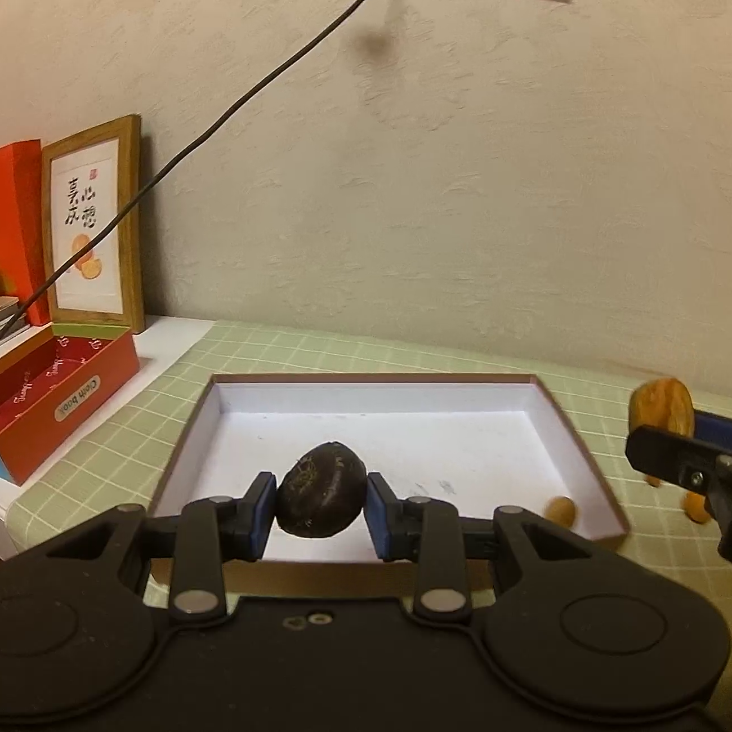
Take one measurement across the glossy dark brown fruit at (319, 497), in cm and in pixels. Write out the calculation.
True size ≈ 3.6 cm
Endpoints: (290, 533), (355, 454)
Size in pixels = √((355 − 290)² + (533 − 454)²) = 102 px
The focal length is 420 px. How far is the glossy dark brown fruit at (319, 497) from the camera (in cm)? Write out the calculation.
Depth = focal length × true size ÷ size in pixels = 420 × 3.6 ÷ 102 = 14.8 cm
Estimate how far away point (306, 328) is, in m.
0.619
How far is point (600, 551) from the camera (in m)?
0.066
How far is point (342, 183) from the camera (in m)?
0.498
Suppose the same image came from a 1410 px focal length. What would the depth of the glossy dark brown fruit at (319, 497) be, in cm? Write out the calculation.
Depth = focal length × true size ÷ size in pixels = 1410 × 3.6 ÷ 102 = 49.8 cm
